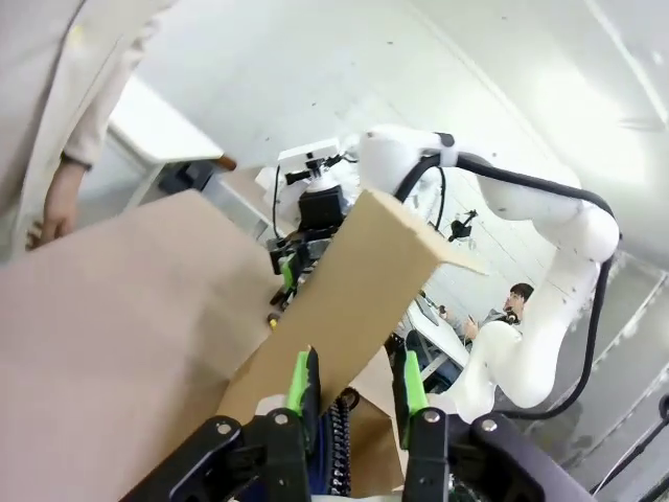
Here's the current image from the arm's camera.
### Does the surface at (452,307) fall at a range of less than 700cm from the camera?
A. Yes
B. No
A. Yes

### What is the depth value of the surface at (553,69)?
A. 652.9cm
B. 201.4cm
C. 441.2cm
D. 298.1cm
B. 201.4cm

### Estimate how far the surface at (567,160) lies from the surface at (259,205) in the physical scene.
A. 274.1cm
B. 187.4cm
A. 274.1cm

